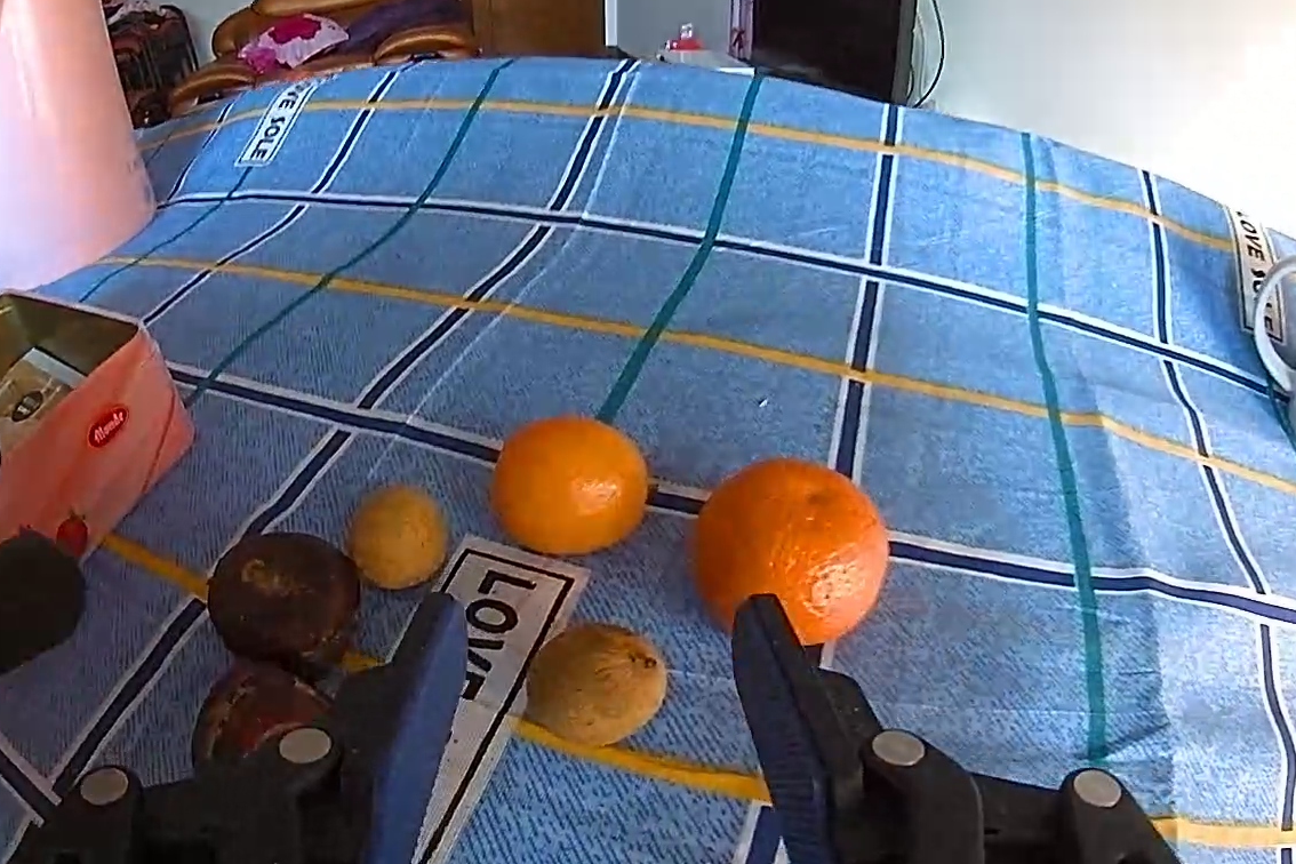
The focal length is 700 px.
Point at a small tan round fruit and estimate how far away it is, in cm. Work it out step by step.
Position in the image: (596, 684)
Endpoints: (529, 672), (665, 699)
Span in pixels = √((665 - 529)² + (699 - 672)²) = 139 px
Actual span ≈ 2.9 cm
Depth = focal length · actual span / span in pixels = 700 · 2.9 / 139 = 14.6 cm
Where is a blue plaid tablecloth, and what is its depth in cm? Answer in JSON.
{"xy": [816, 238], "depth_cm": 30.7}
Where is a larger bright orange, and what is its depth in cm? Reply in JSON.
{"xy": [790, 549], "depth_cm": 14.5}
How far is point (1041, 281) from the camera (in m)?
0.278
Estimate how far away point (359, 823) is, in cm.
6.6
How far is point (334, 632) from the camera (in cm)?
14.8
